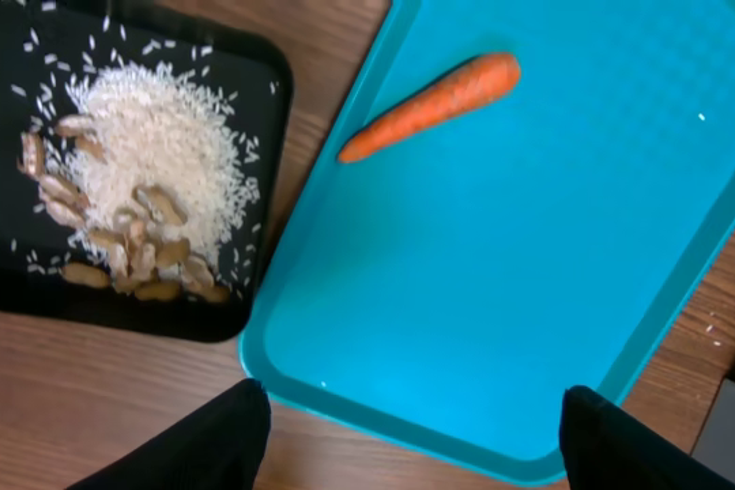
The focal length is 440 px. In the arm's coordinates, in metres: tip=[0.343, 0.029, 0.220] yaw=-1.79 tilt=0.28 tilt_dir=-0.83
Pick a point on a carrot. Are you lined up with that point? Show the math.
Carrot: pixel (429, 101)
Going straight down, the gripper lands at: (363, 222)
Error right in the image ≈ 0.041 m
Error up in the image ≈ 0.081 m
Image right, in the arm's axes = (cos(yaw), sin(yaw)) = (cos(-1.79), sin(-1.79)) = (-0.217, -0.976)
Image up, in the arm's axes = (-sin(yaw), cos(yaw)) = (0.976, -0.217)
Move = error right * image right + error up * image up = 0.041 * (-0.217, -0.976) + 0.081 * (0.976, -0.217) = (0.070, -0.058) m
Target = tip + move = (0.343, 0.029) + (0.070, -0.058) = (0.413, -0.029) m
Length of the move = sqrt(0.070^2 + (-0.058)^2) = 0.091 m
Lined up (within 0.02 m)? 0.091 >= 0.02, so no
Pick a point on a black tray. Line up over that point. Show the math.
Black tray: pixel (12, 272)
Going straight down, the gripper lands at: (363, 222)
Error right in the image ≈ -0.225 m
Error up in the image ≈ -0.029 m
Image right, in the arm's axes = (cos(yaw), sin(yaw)) = (cos(-1.79), sin(-1.79)) = (-0.217, -0.976)
Image up, in the arm's axes = (-sin(yaw), cos(yaw)) = (0.976, -0.217)
Move = error right * image right + error up * image up = -0.225 * (-0.217, -0.976) + (-0.029) * (0.976, -0.217) = (0.021, 0.226) m
Target = tip + move = (0.343, 0.029) + (0.021, 0.226) = (0.364, 0.255) m
Length of the move = sqrt(0.021^2 + 0.226^2) = 0.227 m
Already lined up (within 0.02 m)? 0.227 >= 0.02, so no
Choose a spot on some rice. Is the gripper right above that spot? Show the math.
Rice: pixel (151, 143)
Going straight down, the gripper lands at: (363, 222)
Error right in the image ≈ -0.129 m
Error up in the image ≈ 0.053 m
Image right, in the arm's axes = (cos(yaw), sin(yaw)) = (cos(-1.79), sin(-1.79)) = (-0.217, -0.976)
Image up, in the arm's axes = (-sin(yaw), cos(yaw)) = (0.976, -0.217)
Move = error right * image right + error up * image up = -0.129 * (-0.217, -0.976) + 0.053 * (0.976, -0.217) = (0.080, 0.114) m
Target = tip + move = (0.343, 0.029) + (0.080, 0.114) = (0.423, 0.143) m
Length of the move = sqrt(0.080^2 + 0.114^2) = 0.139 m
Lined up (within 0.02 m)? 0.139 >= 0.02, so no
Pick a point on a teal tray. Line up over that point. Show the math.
Teal tray: pixel (526, 272)
Going straight down, the gripper lands at: (363, 222)
Error right in the image ≈ 0.123 m
Error up in the image ≈ -0.041 m
Image right, in the arm's axes = (cos(yaw), sin(yaw)) = (cos(-1.79), sin(-1.79)) = (-0.217, -0.976)
Image up, in the arm's axes = (-sin(yaw), cos(yaw)) = (0.976, -0.217)
Move = error right * image right + error up * image up = 0.123 * (-0.217, -0.976) + (-0.041) * (0.976, -0.217) = (-0.067, -0.111) m
Target = tip + move = (0.343, 0.029) + (-0.067, -0.111) = (0.276, -0.082) m
Length of the move = sqrt((-0.067)^2 + (-0.111)^2) = 0.130 m
Already lined up (within 0.02 m)? 0.130 >= 0.02, so no
